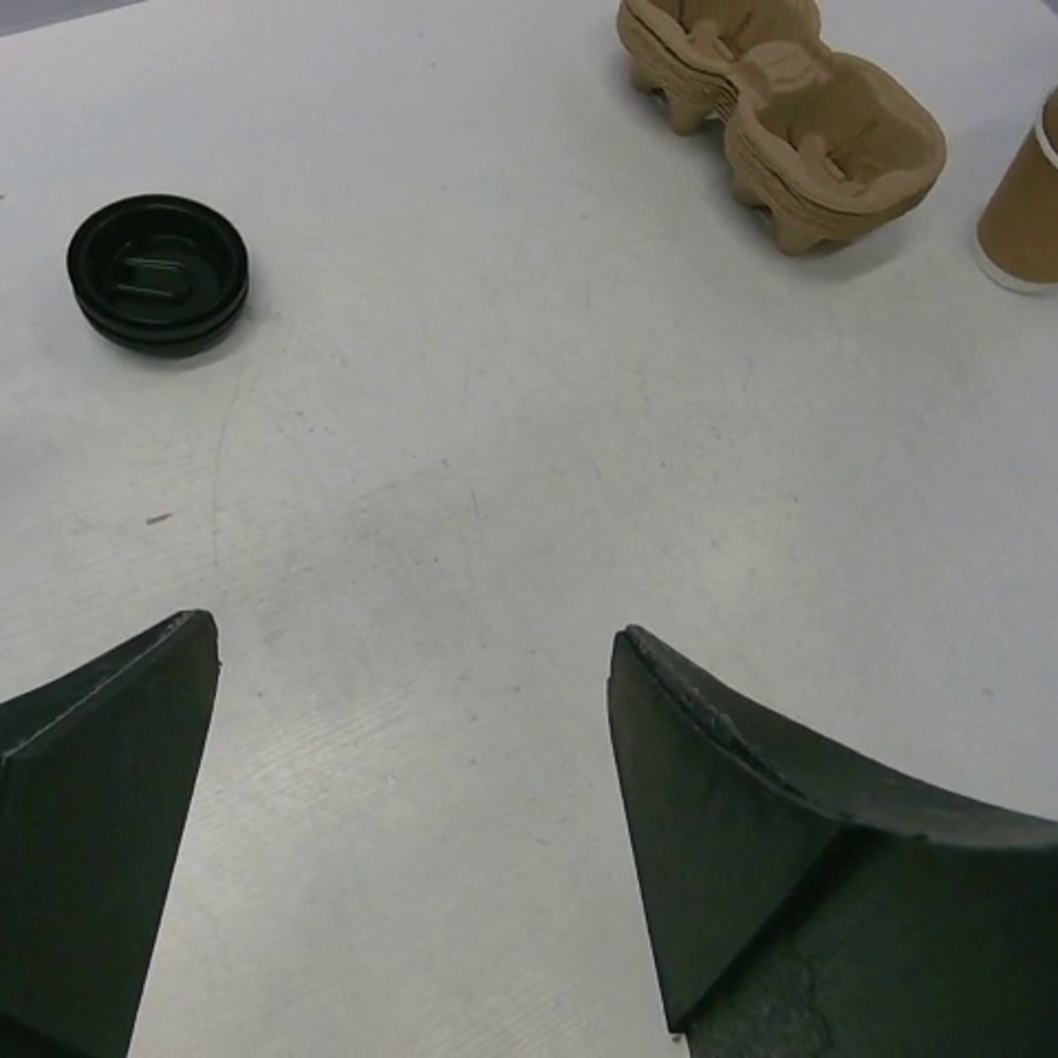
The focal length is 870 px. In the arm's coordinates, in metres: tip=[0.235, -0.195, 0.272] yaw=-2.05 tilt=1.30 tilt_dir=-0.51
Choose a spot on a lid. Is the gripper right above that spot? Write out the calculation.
Lid: pixel (159, 270)
Going straight down, the gripper lands at: (383, 811)
Offset right in the image ~ -0.129 m
Offset up in the image ~ 0.271 m
Image right, in the arm's axes = (cos(yaw), sin(yaw)) = (cos(-2.05), sin(-2.05)) = (-0.461, -0.887)
Image up, in the arm's axes = (-sin(yaw), cos(yaw)) = (0.887, -0.461)
Move = offset right * image right + offset up * image up = -0.129 * (-0.461, -0.887) + 0.271 * (0.887, -0.461) = (0.300, -0.011) m
New position = tip + move = (0.235, -0.195) + (0.300, -0.011) = (0.535, -0.206) m
Length of the move = sqrt(0.300**2 + (-0.011)**2) = 0.300 m
Lined up (within 0.02 m)? 0.300 >= 0.02, so no
